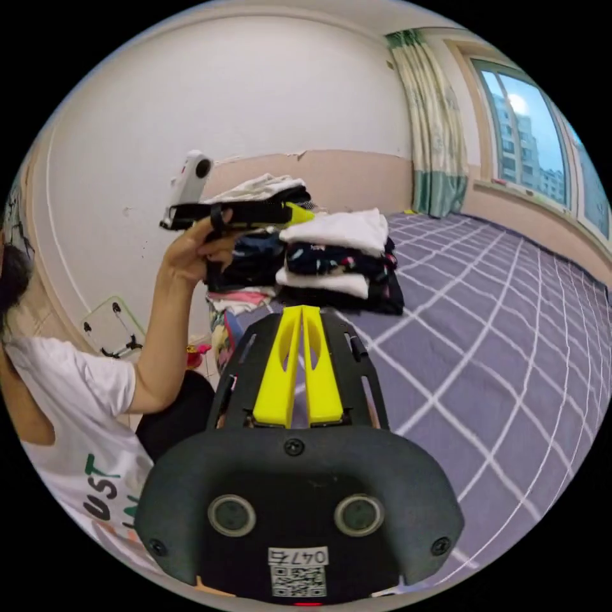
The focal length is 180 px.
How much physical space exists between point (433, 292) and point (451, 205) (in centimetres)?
187.9

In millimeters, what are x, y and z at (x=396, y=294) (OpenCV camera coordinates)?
(321, -52, 601)

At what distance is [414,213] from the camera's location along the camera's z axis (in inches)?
70.86

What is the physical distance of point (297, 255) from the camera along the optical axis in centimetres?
53.8

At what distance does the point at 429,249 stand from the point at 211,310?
1.31m

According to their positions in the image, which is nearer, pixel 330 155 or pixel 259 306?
pixel 259 306

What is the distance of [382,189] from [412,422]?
2125 millimetres

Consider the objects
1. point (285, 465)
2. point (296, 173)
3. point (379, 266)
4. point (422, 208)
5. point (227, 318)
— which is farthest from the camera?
point (422, 208)

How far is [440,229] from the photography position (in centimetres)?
129.3

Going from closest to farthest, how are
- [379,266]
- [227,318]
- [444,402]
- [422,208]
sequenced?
[444,402], [379,266], [227,318], [422,208]

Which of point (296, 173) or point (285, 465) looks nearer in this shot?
point (285, 465)

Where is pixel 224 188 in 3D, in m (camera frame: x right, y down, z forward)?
(-0.590, -0.846, 1.011)

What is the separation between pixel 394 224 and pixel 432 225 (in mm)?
405

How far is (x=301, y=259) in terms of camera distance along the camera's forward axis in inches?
21.45

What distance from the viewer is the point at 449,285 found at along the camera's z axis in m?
0.66

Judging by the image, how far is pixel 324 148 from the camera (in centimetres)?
115.9

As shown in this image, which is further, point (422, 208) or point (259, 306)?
point (422, 208)

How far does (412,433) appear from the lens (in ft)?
0.97

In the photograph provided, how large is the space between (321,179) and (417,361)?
1544 mm

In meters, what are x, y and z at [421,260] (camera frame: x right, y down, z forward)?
(0.637, -0.270, 0.865)

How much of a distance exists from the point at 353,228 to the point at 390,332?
0.35 meters

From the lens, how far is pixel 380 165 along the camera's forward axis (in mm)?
1456

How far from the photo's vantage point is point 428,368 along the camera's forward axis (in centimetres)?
40.9
